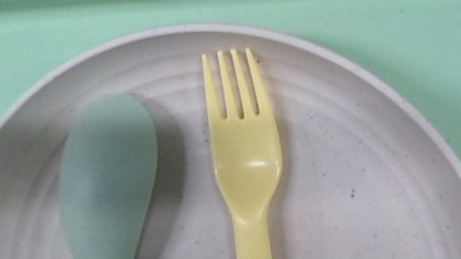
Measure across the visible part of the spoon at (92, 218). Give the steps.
Real size ≈ 2.9 cm
Edge pixels: (61, 213), (142, 227)
Apparent size = √((142 − 61)² + (227 − 213)²) = 82 px
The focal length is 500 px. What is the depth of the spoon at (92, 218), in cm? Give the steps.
Depth = focal length × real size ÷ apparent size = 500 × 2.9 ÷ 82 = 17.7 cm
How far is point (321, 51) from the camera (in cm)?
16.0
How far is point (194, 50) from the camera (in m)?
0.17
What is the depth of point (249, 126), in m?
0.17
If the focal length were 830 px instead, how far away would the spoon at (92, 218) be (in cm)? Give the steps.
Depth = focal length × real size ÷ apparent size = 830 × 2.9 ÷ 82 = 29.4 cm
